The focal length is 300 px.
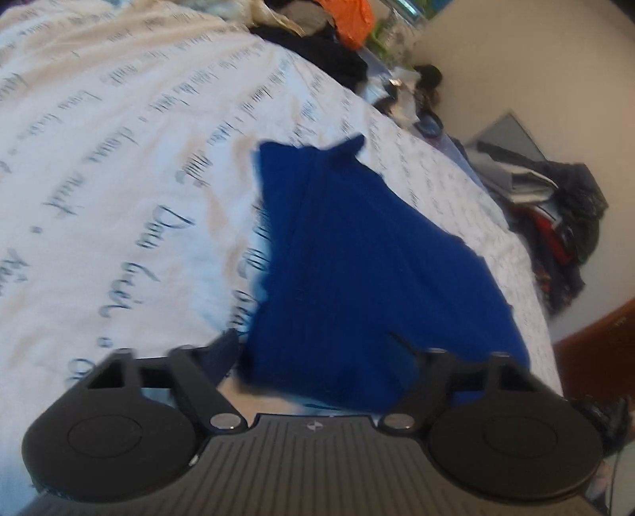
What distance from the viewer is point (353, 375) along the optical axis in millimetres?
171

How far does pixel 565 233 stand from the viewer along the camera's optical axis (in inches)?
48.59

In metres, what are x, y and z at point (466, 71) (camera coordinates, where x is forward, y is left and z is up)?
(1.978, -1.392, 1.776)

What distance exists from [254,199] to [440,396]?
0.614 ft

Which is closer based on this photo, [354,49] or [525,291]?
[525,291]

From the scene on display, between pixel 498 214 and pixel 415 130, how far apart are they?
1.207 feet

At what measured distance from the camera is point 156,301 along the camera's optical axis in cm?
13.8

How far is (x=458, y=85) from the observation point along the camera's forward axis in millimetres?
2076

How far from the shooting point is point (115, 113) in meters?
0.171

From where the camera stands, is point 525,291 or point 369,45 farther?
point 369,45

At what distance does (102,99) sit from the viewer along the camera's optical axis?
16.7 cm

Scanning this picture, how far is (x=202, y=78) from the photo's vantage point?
256 millimetres

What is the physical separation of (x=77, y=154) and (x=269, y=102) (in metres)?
0.232

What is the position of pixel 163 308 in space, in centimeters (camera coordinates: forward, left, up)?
(13.9, 7.8, -2.1)

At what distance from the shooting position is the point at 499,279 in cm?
49.7

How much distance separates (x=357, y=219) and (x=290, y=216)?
0.074 metres

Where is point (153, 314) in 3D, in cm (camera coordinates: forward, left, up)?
(13.4, 8.1, -2.4)

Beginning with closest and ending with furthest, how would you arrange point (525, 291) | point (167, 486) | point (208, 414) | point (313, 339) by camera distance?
point (167, 486)
point (208, 414)
point (313, 339)
point (525, 291)

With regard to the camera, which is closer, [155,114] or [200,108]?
[155,114]

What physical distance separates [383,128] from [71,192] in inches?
20.71

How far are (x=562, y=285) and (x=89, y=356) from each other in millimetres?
2102

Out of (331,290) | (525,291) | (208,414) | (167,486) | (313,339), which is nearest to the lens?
(167,486)

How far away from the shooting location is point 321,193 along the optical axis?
251 mm
